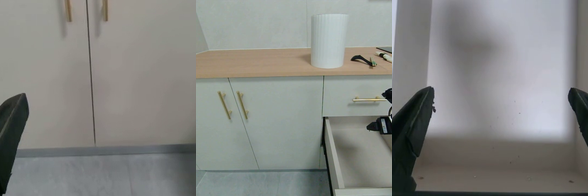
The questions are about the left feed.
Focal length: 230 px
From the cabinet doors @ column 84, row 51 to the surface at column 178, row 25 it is 9in.
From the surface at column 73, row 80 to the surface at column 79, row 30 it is 5in.
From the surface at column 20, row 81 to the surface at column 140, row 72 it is 12in.
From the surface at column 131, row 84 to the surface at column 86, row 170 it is 16in.
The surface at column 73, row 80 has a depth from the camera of 24in.
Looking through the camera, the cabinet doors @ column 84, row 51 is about 22in away.
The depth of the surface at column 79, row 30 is 21in.
